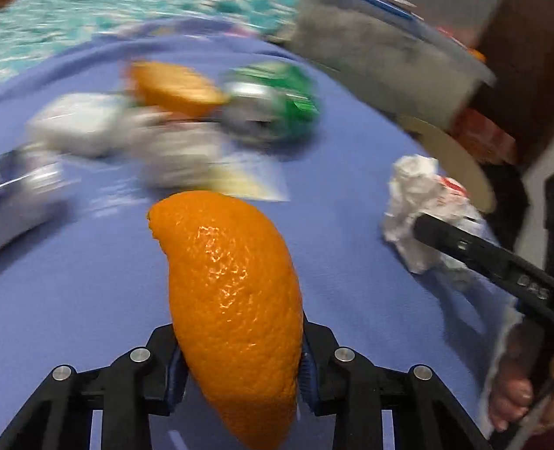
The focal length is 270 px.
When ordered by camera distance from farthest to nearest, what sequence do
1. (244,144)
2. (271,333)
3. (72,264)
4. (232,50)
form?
(232,50) > (244,144) > (72,264) > (271,333)

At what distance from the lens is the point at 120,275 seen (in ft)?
0.451

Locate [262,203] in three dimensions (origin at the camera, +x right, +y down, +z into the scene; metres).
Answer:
(-0.010, -0.016, 0.195)

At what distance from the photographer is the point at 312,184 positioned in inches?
8.65

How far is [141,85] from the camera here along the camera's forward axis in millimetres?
189

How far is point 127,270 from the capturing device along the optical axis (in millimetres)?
140

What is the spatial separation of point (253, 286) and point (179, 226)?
0.106 feet

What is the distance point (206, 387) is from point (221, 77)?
0.346m

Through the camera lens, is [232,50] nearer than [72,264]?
No

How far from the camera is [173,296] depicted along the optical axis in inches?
3.16

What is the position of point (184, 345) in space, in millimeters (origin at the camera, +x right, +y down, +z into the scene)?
(-29, 39, 76)

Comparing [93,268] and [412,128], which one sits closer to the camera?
[93,268]

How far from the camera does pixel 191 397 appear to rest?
110 mm

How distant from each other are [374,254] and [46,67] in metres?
0.534

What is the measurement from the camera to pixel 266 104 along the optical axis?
0.201 meters

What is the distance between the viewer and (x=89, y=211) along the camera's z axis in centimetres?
15.6

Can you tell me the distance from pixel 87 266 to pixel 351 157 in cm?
24.7

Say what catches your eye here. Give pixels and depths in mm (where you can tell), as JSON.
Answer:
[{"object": "squashed green metal can", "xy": [272, 105], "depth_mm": 200}, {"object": "wrapper", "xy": [420, 205], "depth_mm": 174}, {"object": "big purple-blue cloth", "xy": [31, 340], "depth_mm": 95}, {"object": "clear plastic bin", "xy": [394, 52]}]
